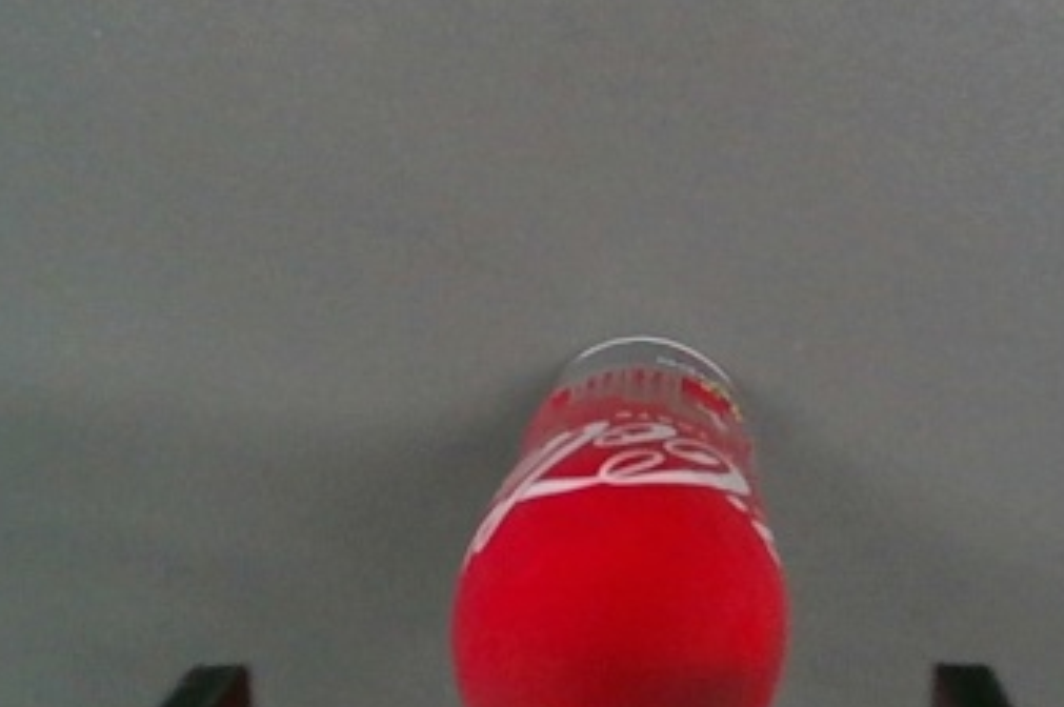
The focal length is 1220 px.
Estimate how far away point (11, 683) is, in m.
0.302
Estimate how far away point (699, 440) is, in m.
0.216
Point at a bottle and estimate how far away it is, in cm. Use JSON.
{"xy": [623, 607], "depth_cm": 16.8}
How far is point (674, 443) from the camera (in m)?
0.207
